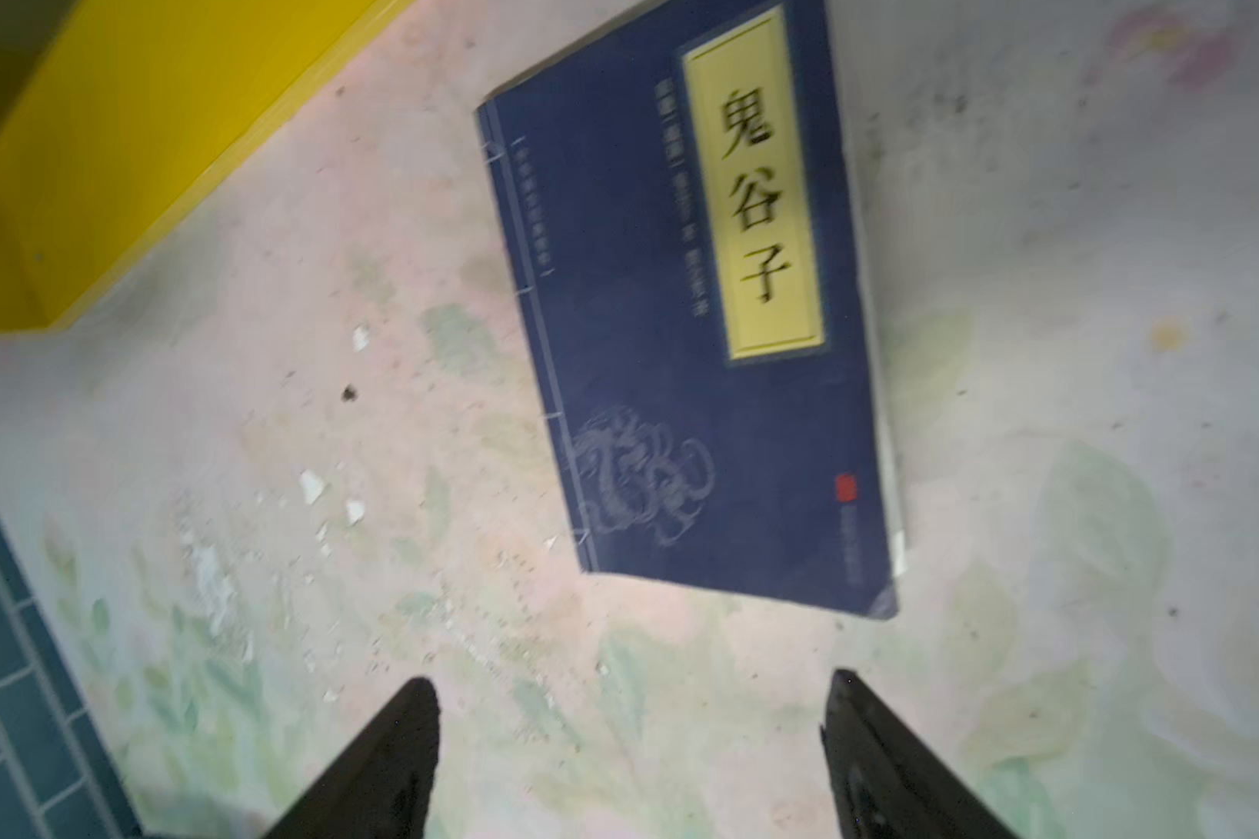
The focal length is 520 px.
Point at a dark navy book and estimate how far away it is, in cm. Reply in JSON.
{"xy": [664, 144], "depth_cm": 17.7}
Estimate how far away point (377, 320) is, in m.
0.261
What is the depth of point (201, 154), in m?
0.276
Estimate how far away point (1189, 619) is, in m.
0.152
